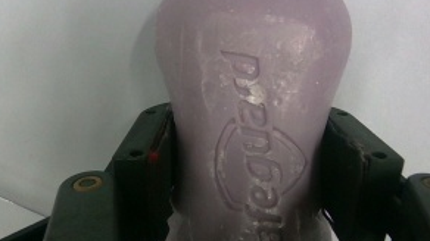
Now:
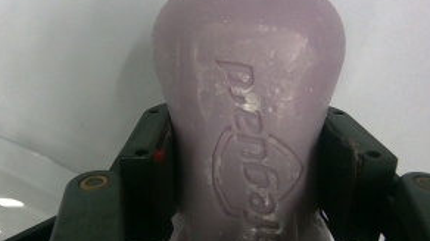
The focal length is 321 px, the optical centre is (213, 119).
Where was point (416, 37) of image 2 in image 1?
[423, 41]
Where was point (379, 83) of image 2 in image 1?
[385, 88]
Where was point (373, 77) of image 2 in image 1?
[379, 82]
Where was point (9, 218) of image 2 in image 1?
out of view
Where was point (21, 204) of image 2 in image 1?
out of view
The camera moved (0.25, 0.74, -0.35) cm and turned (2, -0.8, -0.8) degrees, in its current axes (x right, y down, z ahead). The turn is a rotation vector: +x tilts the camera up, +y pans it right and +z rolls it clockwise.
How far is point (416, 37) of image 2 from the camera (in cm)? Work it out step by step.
In image 1: (423, 41)
Lens distortion: small
With the camera's turn undone = (423, 41) rotated by (-2, 0.8, 0.8) degrees = (429, 55)
Parallax in y = 55 − 37 = 18 px
Pixels from centre = 55 − 119 = -64 px
Depth = (focal length × move down − pixels from centre × move ahead) ÷ parallax = (321 × 0.74 − (-64) × (-0.35)) ÷ 18 = (237.54 − 22.4) ÷ 18 = 215.14 ÷ 18 = 12.0 cm
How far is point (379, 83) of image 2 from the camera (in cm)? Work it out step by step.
In image 1: (385, 88)
Lens distortion: small
With the camera's turn undone = (385, 88) rotated by (-2, 0.8, 0.8) degrees = (391, 102)
Parallax in y = 102 − 83 = 19 px
Pixels from centre = 102 − 119 = -17 px
Depth = (focal length × move down − pixels from centre × move ahead) ÷ parallax = (321 × 0.74 − (-17) × (-0.35)) ÷ 19 = (237.54 − 5.95) ÷ 19 = 231.59 ÷ 19 = 12.2 cm
